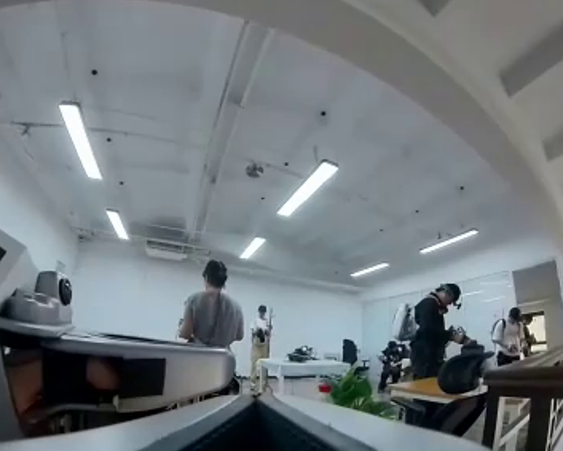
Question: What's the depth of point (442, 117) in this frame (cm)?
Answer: 113 cm

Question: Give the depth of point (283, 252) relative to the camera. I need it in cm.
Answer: 621 cm

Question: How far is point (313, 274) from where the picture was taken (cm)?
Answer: 624 cm

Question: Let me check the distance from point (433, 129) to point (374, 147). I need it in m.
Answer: 0.83 m

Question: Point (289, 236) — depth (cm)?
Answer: 591 cm

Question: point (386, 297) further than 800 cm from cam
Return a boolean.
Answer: false

